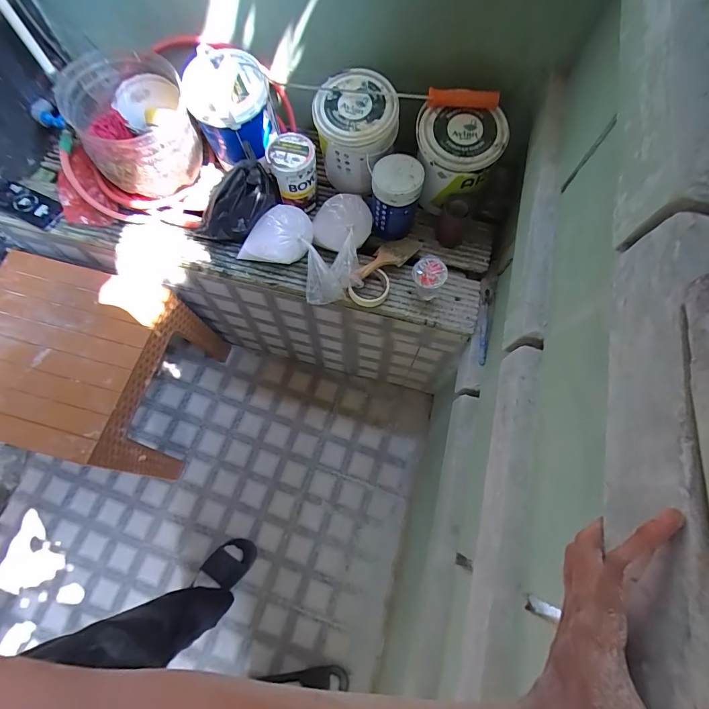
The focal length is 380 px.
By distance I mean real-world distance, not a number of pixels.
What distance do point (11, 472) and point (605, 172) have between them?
1635 millimetres

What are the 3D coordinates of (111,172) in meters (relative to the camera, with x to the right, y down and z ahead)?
(-0.509, -0.382, 0.802)

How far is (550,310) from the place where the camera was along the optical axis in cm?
56.6

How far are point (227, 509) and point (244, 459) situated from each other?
15.8 centimetres

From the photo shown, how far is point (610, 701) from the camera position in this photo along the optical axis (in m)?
0.212

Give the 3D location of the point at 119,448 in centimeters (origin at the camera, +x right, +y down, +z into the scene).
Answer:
(-56.0, 22.4, 91.4)

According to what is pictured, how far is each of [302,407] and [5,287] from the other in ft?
2.794

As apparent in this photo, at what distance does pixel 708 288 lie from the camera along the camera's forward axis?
252 millimetres

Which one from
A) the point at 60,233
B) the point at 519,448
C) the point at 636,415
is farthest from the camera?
the point at 60,233

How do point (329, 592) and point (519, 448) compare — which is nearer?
point (519, 448)

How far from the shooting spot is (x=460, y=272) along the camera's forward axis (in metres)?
0.913

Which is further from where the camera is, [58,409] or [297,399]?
[297,399]

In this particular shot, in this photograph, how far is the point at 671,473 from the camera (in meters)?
0.241

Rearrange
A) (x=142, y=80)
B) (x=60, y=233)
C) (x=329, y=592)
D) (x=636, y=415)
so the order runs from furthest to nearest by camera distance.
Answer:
(x=329, y=592), (x=60, y=233), (x=142, y=80), (x=636, y=415)

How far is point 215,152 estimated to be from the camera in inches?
35.59

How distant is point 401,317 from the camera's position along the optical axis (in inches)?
34.48

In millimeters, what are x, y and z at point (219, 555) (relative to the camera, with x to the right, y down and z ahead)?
(-401, 597, 1135)

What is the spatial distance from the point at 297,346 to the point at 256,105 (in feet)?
2.194

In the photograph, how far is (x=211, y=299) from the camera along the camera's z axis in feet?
3.408

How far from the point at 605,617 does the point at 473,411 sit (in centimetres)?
57.9

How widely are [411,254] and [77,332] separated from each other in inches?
31.85

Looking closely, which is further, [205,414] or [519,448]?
[205,414]

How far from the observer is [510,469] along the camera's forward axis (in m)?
0.514
